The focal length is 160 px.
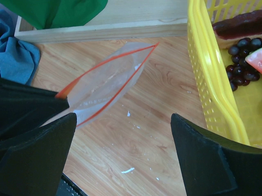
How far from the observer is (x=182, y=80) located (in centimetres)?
39.8

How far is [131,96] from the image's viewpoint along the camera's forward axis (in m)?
0.419

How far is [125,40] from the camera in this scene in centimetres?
45.7

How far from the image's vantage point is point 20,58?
0.482 metres

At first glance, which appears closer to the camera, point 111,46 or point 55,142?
point 55,142

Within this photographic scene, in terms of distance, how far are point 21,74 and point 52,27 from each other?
174 millimetres

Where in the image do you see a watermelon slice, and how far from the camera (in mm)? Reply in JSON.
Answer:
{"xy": [256, 58], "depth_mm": 292}

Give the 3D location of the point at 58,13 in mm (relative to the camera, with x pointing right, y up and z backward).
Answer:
(-217, 255, -481)

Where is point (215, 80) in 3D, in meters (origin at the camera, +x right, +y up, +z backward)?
(0.082, 0.016, -0.152)

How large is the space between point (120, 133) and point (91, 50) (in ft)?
0.850

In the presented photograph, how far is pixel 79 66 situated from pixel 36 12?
17.3 centimetres

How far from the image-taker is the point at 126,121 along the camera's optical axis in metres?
0.410

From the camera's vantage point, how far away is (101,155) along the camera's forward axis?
1.328ft

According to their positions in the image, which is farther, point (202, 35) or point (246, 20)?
point (246, 20)

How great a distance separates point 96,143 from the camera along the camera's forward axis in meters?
0.414

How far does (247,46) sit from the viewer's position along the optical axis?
32.3cm

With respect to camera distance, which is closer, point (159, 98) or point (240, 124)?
point (240, 124)

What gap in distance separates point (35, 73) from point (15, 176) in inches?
20.22

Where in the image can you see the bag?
[106, 85]
